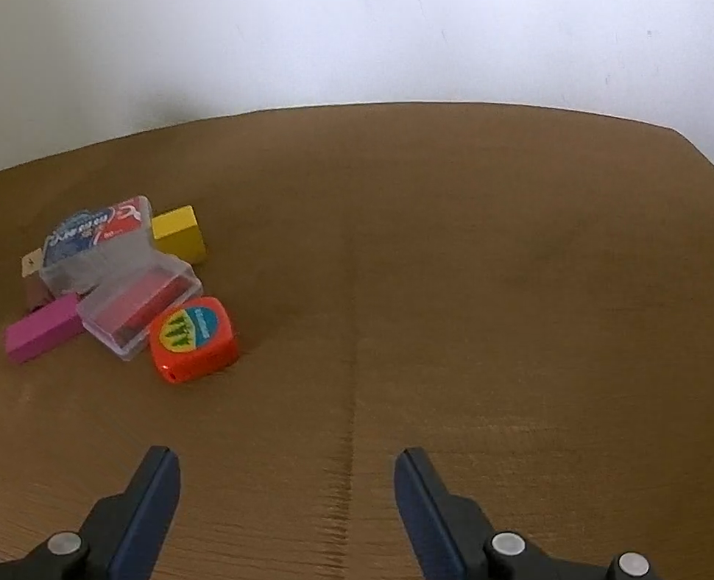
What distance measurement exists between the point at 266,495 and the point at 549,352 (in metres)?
0.152

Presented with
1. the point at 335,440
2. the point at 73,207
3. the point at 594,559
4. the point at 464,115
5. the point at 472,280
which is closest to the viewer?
the point at 594,559

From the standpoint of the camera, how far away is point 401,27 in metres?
0.452

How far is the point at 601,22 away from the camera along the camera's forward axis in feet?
1.385

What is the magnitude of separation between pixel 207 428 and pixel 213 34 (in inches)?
17.78

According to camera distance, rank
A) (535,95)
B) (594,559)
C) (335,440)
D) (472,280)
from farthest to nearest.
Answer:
(535,95), (472,280), (335,440), (594,559)

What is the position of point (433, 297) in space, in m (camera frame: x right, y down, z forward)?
(0.042, 0.004, 0.248)

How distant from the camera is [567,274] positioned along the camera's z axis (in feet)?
0.838

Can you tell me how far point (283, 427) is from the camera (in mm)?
193

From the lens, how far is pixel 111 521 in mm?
68

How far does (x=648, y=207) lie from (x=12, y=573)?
0.411 m

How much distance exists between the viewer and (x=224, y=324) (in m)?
0.225

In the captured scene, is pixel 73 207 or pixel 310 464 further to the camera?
pixel 73 207

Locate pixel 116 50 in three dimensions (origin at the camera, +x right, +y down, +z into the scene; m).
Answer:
(-0.278, -0.304, 0.442)

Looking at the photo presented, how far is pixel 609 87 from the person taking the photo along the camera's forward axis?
0.479m

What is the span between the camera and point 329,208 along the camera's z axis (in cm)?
32.0

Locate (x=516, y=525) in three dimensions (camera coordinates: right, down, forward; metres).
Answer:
(0.066, 0.090, 0.153)

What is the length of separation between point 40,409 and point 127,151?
358mm

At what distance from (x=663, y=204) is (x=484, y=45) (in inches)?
10.92

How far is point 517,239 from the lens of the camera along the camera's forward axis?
282mm

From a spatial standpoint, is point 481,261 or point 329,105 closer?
point 481,261

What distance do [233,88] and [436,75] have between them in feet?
0.788

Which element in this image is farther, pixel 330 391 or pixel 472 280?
pixel 472 280
